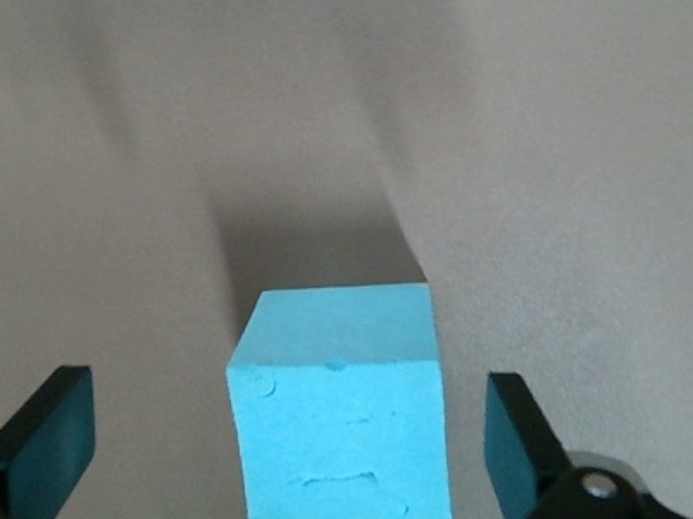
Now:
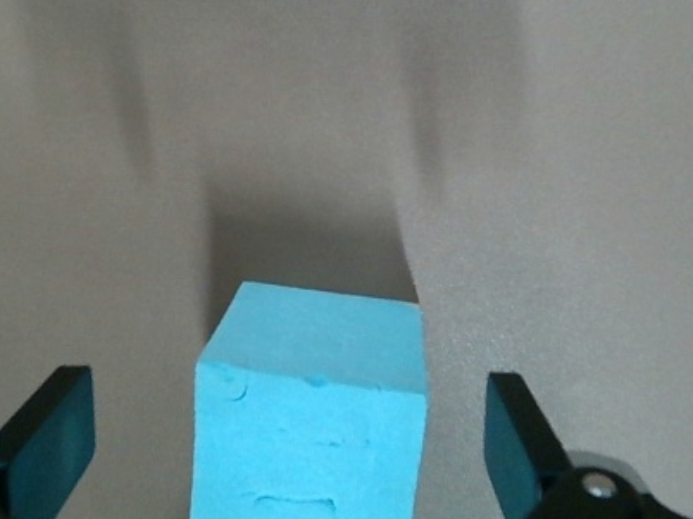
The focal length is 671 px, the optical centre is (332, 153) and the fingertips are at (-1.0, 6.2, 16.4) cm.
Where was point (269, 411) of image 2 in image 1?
[299, 401]
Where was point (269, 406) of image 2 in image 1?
[299, 396]
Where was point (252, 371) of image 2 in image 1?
[277, 367]
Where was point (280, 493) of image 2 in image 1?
[324, 475]
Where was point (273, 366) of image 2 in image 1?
[295, 359]
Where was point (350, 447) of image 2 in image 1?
[379, 420]
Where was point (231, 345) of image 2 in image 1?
[256, 348]
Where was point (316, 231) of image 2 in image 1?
[320, 233]
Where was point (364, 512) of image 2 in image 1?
[404, 479]
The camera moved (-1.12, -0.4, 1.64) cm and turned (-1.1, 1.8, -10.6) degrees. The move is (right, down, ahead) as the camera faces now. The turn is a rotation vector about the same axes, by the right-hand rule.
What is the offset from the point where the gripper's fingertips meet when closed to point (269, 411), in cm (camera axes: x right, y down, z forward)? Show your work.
In image 1: (299, 401)
Lens distortion: small
Corrected for the turn = (299, 401) rotated by (1.1, -1.8, 10.6) degrees = (234, 375)
Disparity in y = 375 - 411 = -36 px
Pixels from centre = 375 - 153 = 222 px
Depth = (focal length · move down - pixels from centre · move ahead) / disparity = (671 · (-0.4) - 222 · 1.64) / (-36) = (-268.4 - 364.08) / (-36) = -632.48 / (-36) = 17.6 cm
Right of the camera = (x - centre x) · depth / focal length = (269 - 332) · 17.6 / 671 = -1.7 cm
Down from the camera = (y - centre y) · depth / focal length = (411 - 153) · 17.6 / 671 = 6.8 cm
Offset = (right, down, depth) - fingertips = (-1.7, 6.8, 17.6) - (-1.0, 6.2, 16.4) = (-0.7, 0.6, 1.2) cm
Between the fingers? maybe
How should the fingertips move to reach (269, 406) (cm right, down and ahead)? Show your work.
In image 1: (299, 396)
Lens distortion: small
Corrected for the turn = (299, 396) rotated by (1.1, -1.8, 10.6) degrees = (235, 370)
Disparity in y = 370 - 406 = -36 px
Pixels from centre = 370 - 153 = 217 px
Depth = (focal length · move down - pixels from centre · move ahead) / disparity = (671 · (-0.4) - 217 · 1.64) / (-36) = (-268.4 - 355.88) / (-36) = -624.28 / (-36) = 17.3 cm
Right of the camera = (x - centre x) · depth / focal length = (269 - 332) · 17.3 / 671 = -1.6 cm
Down from the camera = (y - centre y) · depth / focal length = (406 - 153) · 17.3 / 671 = 6.5 cm
Offset = (right, down, depth) - fingertips = (-1.6, 6.5, 17.3) - (-1.0, 6.2, 16.4) = (-0.6, 0.3, 0.9) cm
Between the fingers? maybe
